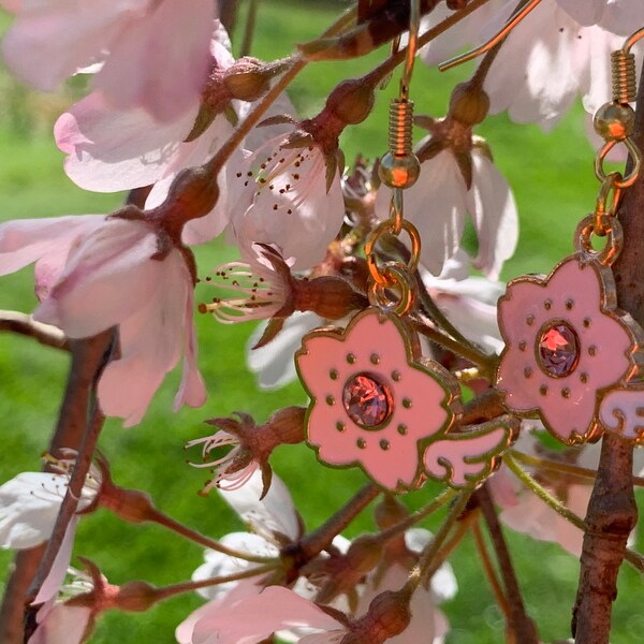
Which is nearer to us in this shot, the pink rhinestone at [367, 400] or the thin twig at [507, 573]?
The pink rhinestone
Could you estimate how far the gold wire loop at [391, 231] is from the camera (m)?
0.205 m
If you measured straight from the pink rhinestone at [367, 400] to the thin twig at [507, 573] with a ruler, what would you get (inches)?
1.7 in
